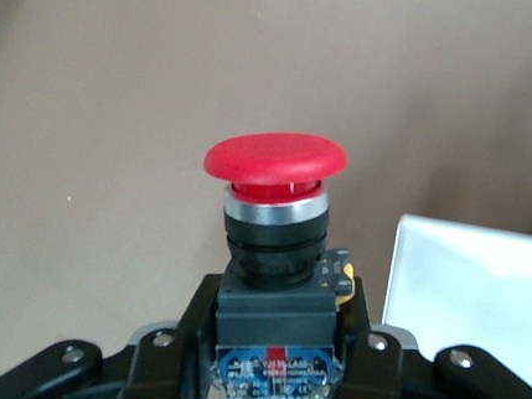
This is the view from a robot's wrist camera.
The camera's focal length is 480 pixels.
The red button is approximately 3.9 cm in width.
